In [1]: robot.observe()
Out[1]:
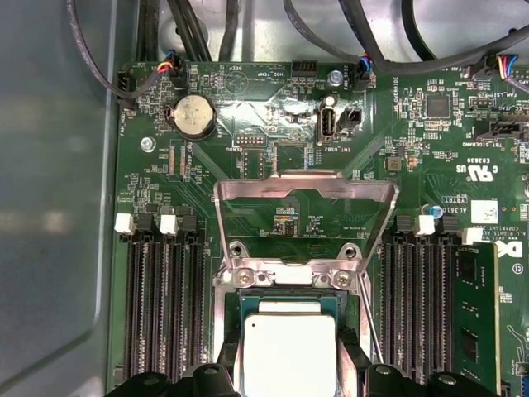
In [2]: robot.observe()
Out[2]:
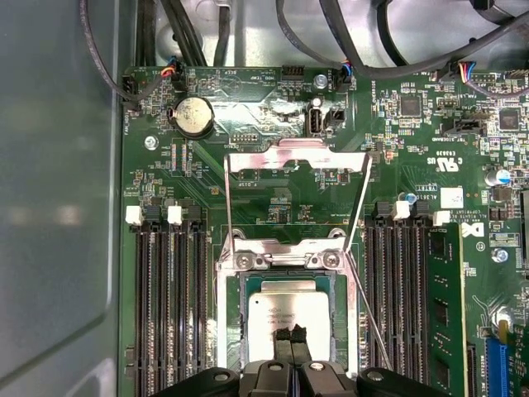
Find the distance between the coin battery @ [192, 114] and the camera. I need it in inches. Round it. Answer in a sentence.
The coin battery @ [192, 114] sits 7 inches from the camera.
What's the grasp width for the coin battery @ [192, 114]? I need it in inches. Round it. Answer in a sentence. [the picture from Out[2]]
A grasp on the coin battery @ [192, 114] requires a jaw opening of about 1 inch.
